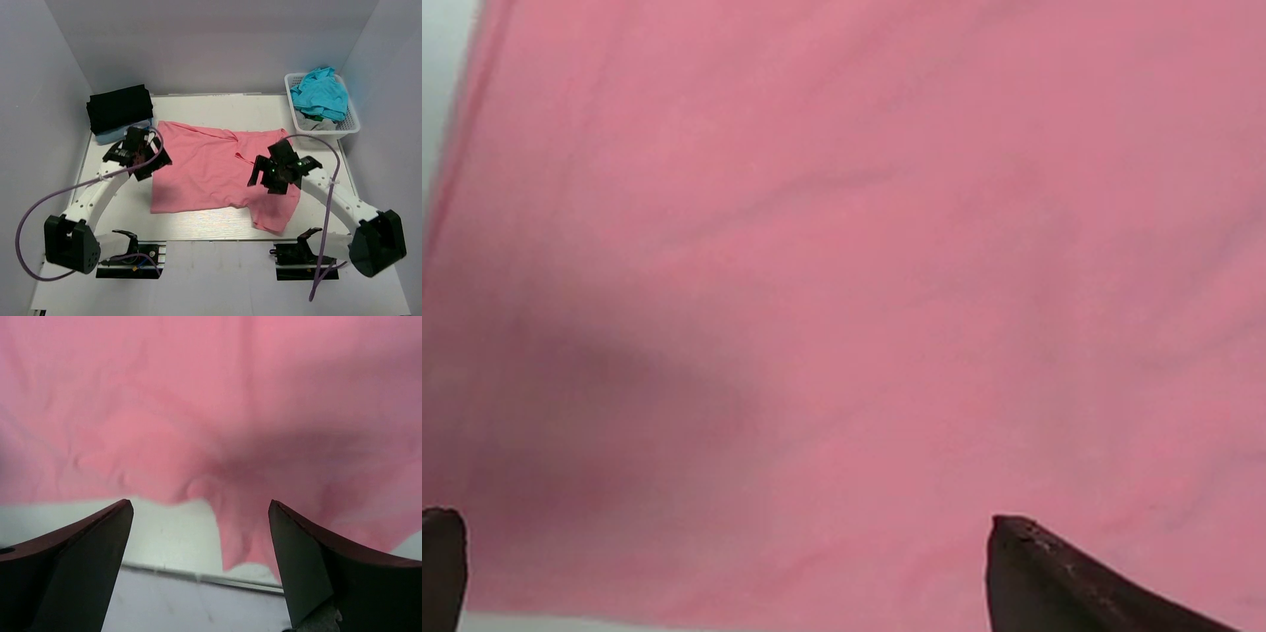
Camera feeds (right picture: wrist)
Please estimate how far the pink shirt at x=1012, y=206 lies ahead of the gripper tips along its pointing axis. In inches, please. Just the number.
4.8
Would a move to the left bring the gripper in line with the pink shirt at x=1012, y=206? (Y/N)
N
